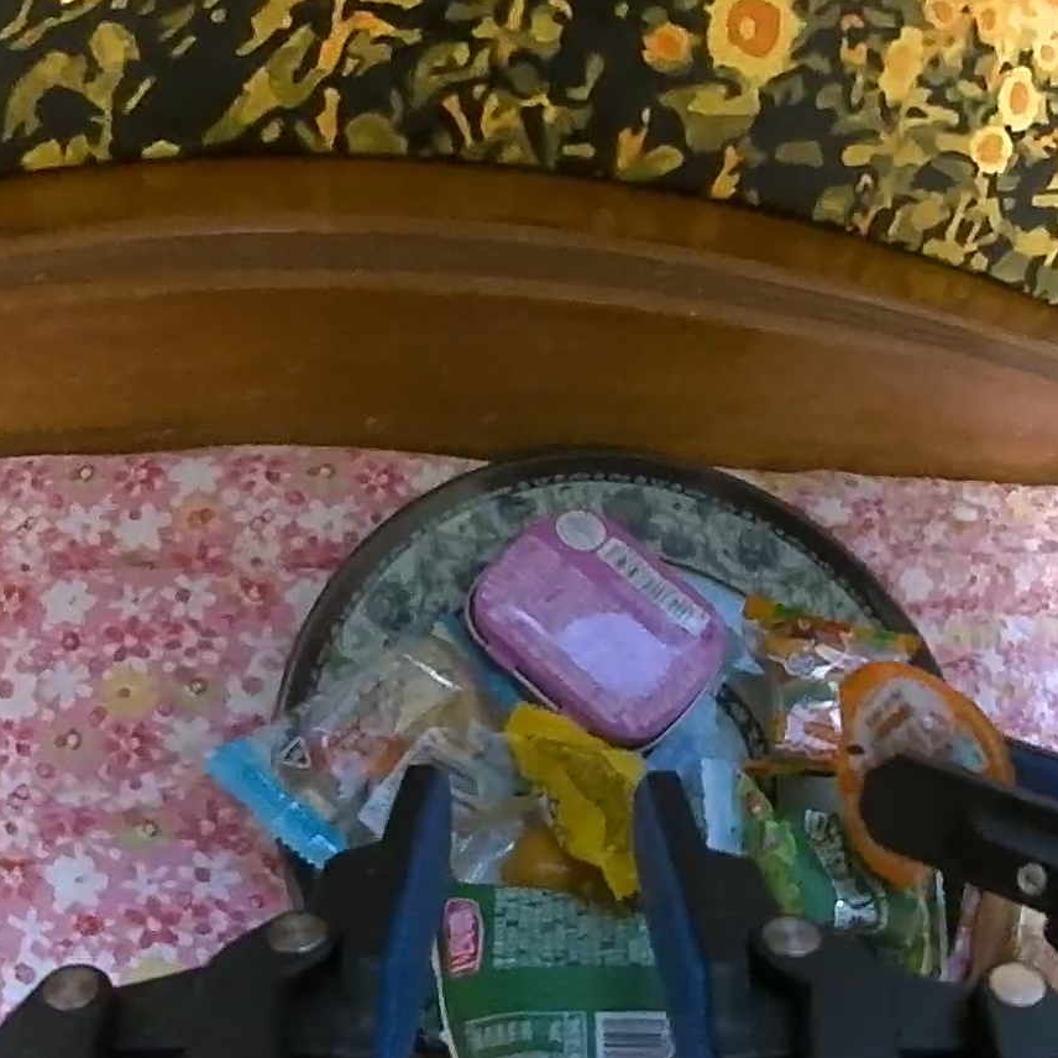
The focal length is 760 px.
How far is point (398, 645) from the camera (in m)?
0.16
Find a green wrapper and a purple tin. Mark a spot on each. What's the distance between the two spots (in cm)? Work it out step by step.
Green wrapper: pixel (555, 1001), depth ≈ 11.4 cm
Purple tin: pixel (591, 630), depth ≈ 17.6 cm
Difference across the image ≈ 6.1 cm
Depth difference = 17.6 - 11.4 = 6.2 cm
Straight-line distance = √(difference across the image² + depth difference²) = √(6.1² + 6.2²) = 8.7 cm
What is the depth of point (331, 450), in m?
0.18
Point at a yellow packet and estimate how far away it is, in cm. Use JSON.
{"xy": [579, 791], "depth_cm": 14.0}
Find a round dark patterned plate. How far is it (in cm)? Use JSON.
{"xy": [370, 606], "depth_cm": 17.6}
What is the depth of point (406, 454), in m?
0.19
